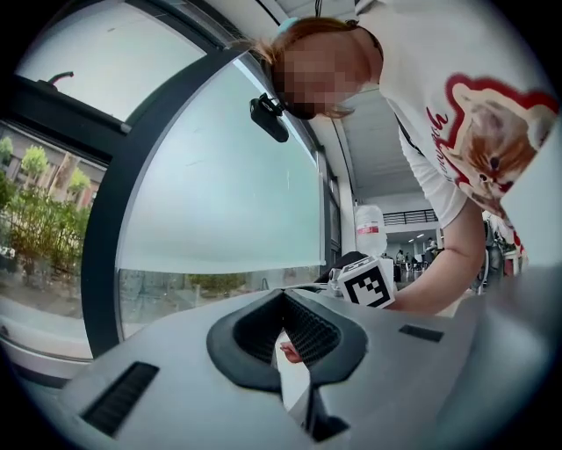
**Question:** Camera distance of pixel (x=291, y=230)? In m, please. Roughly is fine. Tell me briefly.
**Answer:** I'd estimate 1.0 m.

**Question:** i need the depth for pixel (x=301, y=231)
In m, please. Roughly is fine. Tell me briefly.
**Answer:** About 1.2 m.

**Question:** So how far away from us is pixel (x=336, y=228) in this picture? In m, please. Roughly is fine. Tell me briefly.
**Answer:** Roughly 2.3 m from the viewpoint.

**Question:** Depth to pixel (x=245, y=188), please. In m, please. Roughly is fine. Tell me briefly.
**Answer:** 0.6 m, roughly.

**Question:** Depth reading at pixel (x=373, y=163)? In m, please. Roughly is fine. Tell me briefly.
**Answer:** Roughly 2.6 m from the viewpoint.

